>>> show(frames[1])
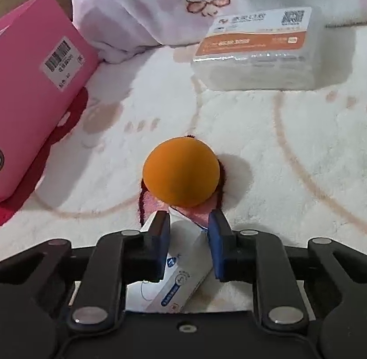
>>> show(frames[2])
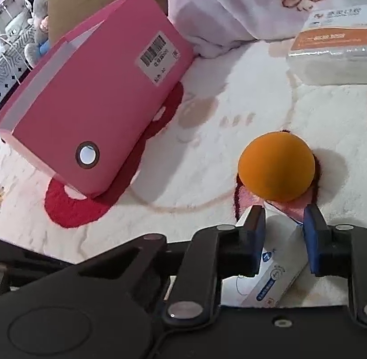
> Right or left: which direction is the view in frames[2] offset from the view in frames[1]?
left
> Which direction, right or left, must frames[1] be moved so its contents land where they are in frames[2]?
right
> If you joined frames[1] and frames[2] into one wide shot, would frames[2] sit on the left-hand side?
yes
